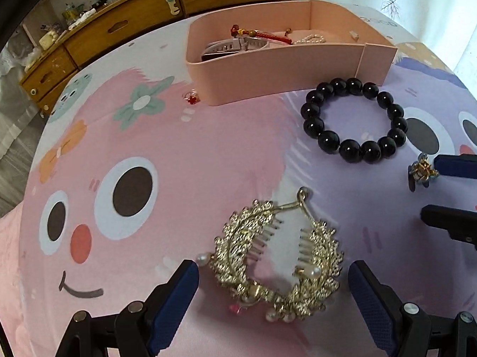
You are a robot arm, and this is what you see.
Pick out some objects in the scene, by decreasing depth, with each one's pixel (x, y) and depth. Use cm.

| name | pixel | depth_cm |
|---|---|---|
| white pearl bracelet | [314, 38] | 19.9 |
| red bracelet | [236, 31] | 15.5 |
| black bead bracelet | [370, 152] | 13.2 |
| gold hair clip | [421, 171] | 12.7 |
| gold hair clip | [245, 234] | 12.5 |

